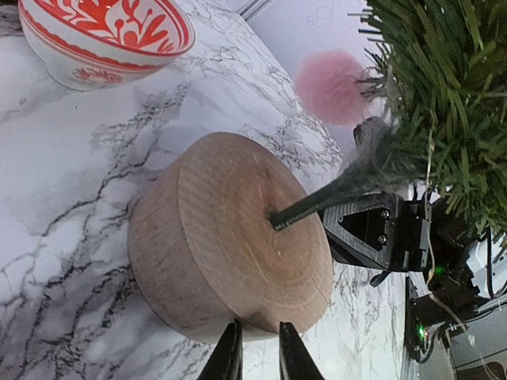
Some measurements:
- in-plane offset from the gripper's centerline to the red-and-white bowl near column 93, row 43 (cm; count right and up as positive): (-6.9, +10.9)
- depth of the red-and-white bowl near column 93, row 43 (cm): 8.3
